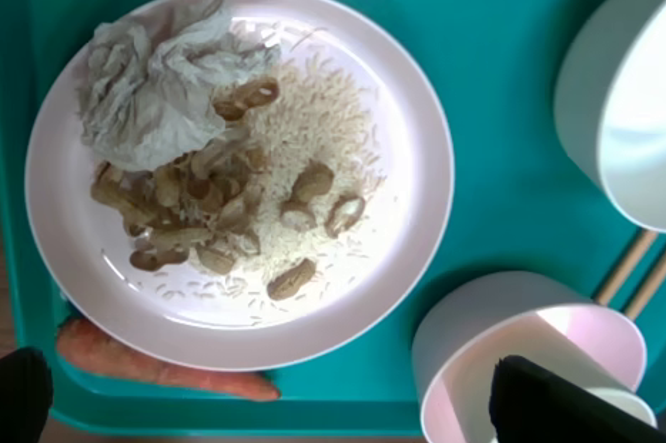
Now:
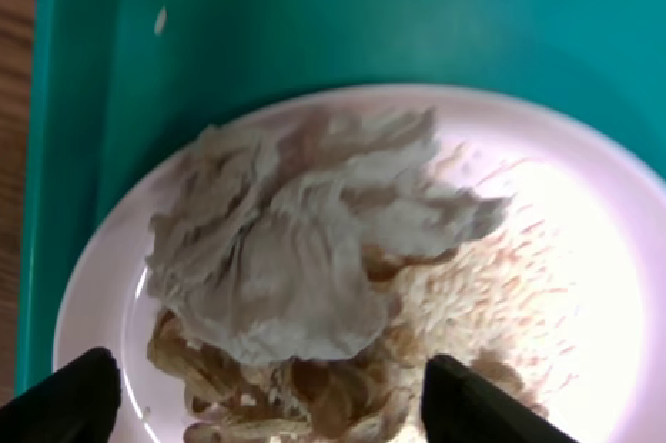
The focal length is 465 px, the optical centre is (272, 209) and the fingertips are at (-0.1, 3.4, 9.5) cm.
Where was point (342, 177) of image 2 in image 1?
[181, 41]
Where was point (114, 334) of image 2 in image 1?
[67, 187]
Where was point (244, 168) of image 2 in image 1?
[127, 48]
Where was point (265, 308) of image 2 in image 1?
[150, 126]
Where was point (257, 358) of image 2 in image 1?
[150, 159]
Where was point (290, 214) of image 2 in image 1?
[157, 70]
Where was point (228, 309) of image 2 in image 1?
[130, 134]
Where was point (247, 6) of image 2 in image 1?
out of view
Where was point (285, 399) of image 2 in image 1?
[190, 215]
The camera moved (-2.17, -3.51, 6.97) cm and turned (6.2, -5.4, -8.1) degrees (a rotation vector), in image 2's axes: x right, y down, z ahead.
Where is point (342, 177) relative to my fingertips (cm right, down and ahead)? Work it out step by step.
Match in image 1: (181, 41)
Lens distortion: small
Corrected for the turn = (181, 41) rotated by (-6.2, 5.4, 8.1) degrees = (248, 90)
Disparity in x = 248 - 342 = -94 px
Pixels from centre = 248 - 272 = -24 px
Depth = (focal length · move right - pixels from centre · move ahead) / disparity = (465 · (-2.17) - (-24) · 6.97) / (-94) = (-1009.05 - (-167.28)) / (-94) = -841.77 / (-94) = 9.0 cm
Right of the camera = (x - centre x) · depth / focal length = (342 - 272) · 9.0 / 465 = 1.4 cm
Down from the camera = (y - centre y) · depth / focal length = (177 - 209) · 9.0 / 465 = -0.6 cm
From the fingertips = (right, down, depth) - fingertips = (1.4, -0.6, 9.0) - (-0.1, 3.4, 9.5) = (1.5, -4.0, -0.5) cm
If I closed now, would that point be between the fingertips? no
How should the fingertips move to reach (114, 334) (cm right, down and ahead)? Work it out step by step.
Match in image 1: (67, 187)
Lens distortion: small
Corrected for the turn = (67, 187) rotated by (-6.2, 5.4, 8.1) degrees = (119, 213)
Disparity in y = 213 - 334 = -121 px
Pixels from centre = 213 - 209 = 4 px
Depth = (focal length · move down - pixels from centre · move ahead) / disparity = (465 · (-3.51) - 4 · 6.97) / (-121) = (-1632.15 - 27.88) / (-121) = -1660.03 / (-121) = 13.7 cm
Right of the camera = (x - centre x) · depth / focal length = (114 - 272) · 13.7 / 465 = -4.7 cm
Down from the camera = (y - centre y) · depth / focal length = (334 - 209) · 13.7 / 465 = 3.7 cm
From the fingertips = (right, down, depth) - fingertips = (-4.7, 3.7, 13.7) - (-0.1, 3.4, 9.5) = (-4.6, 0.3, 4.2) cm
If I closed now, would that point be between the fingertips? no
